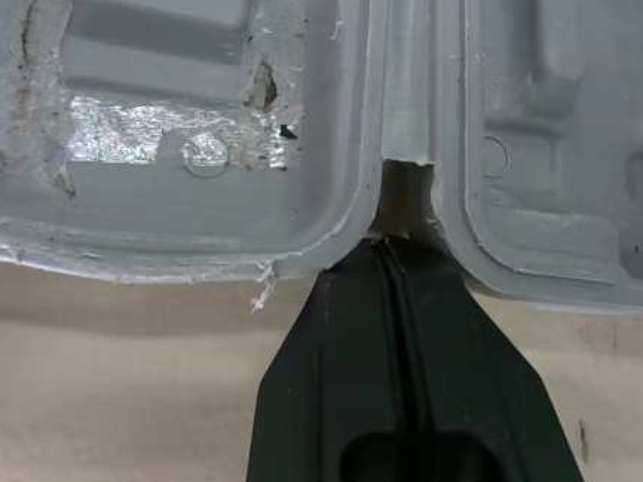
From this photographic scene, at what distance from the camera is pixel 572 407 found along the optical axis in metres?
0.120

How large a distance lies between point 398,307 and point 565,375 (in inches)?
2.46

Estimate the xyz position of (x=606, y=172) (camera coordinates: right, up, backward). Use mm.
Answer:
(58, 14, -115)

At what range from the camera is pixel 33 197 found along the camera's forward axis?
9.1cm

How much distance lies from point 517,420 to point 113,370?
70 millimetres

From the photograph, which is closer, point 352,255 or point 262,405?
point 262,405

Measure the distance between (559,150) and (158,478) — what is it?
9.6 centimetres

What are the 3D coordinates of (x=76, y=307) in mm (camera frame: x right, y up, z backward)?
(-42, -11, -101)

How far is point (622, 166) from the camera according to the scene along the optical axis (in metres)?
0.116

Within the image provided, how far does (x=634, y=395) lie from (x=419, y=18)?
92 mm

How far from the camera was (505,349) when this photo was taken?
0.227ft

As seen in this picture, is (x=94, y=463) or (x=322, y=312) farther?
(x=94, y=463)

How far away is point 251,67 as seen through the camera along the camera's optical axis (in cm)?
10.0

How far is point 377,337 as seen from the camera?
0.229ft

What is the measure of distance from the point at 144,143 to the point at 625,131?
9.5 centimetres

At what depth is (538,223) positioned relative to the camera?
0.091 metres

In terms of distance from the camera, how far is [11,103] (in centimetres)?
9.3

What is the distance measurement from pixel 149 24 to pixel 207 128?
0.020 metres

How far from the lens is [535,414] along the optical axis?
6.2 cm

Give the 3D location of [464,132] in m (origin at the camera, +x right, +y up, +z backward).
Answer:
(0.022, 0.016, -0.087)
